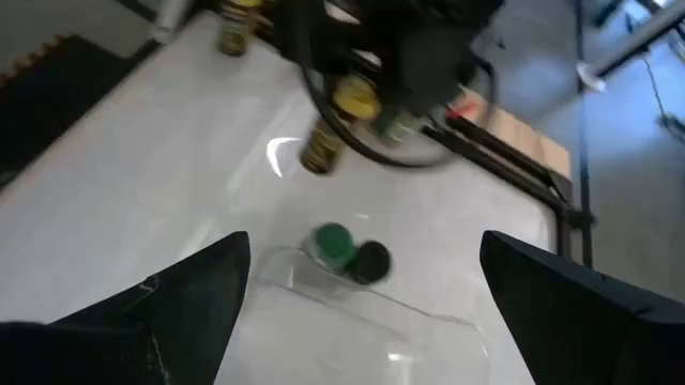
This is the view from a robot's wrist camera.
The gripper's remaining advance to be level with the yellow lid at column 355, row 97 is 236 mm.
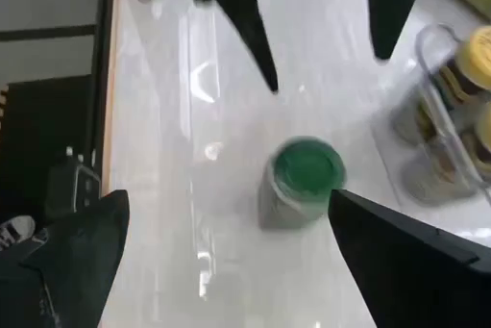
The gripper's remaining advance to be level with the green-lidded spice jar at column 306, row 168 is 83 mm.
